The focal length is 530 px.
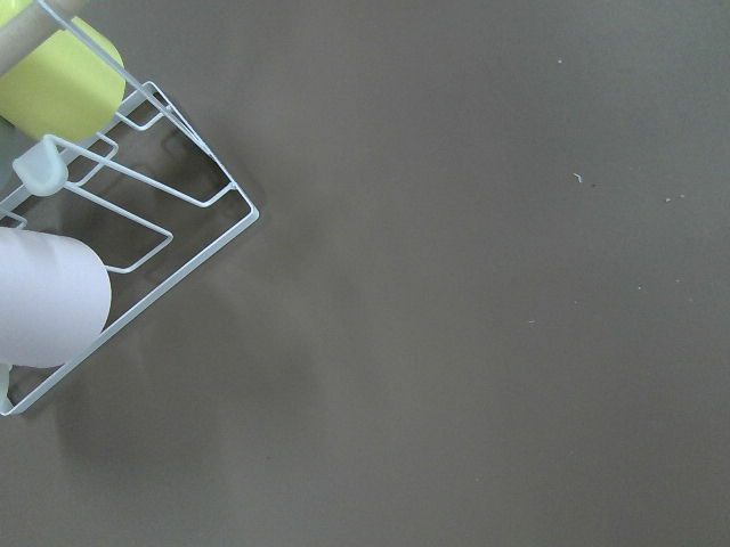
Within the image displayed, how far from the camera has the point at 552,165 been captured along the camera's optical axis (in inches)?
14.50

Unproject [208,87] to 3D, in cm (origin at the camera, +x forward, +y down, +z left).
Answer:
(40.2, -14.4, 11.9)

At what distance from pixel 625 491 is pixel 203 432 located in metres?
0.279

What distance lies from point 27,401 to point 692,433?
1.473ft

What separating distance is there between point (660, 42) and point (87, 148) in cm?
42.5

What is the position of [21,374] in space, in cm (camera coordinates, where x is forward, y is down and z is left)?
(38.3, 7.1, 24.9)

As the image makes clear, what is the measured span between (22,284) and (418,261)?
23.1cm

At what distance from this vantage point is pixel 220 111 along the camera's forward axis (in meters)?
0.398

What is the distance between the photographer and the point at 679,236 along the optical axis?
353 millimetres

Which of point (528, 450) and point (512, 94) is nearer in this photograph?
point (528, 450)

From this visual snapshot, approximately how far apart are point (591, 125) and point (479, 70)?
0.088 meters

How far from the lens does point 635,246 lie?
1.165 feet

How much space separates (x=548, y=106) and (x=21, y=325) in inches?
13.68

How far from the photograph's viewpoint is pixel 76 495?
36.8 cm

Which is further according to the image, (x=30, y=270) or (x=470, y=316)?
(x=470, y=316)

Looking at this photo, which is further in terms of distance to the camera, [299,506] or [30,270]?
[299,506]

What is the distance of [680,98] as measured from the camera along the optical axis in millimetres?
366

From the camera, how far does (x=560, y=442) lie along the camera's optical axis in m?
0.342

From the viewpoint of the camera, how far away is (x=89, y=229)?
39.4 centimetres

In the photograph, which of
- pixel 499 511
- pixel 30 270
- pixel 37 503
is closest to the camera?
pixel 30 270

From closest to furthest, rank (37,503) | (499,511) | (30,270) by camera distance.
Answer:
(30,270) → (499,511) → (37,503)

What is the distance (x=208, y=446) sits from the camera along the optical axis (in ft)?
1.195

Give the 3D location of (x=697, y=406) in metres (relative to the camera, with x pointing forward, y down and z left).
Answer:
(0.338, 0.083, -0.212)
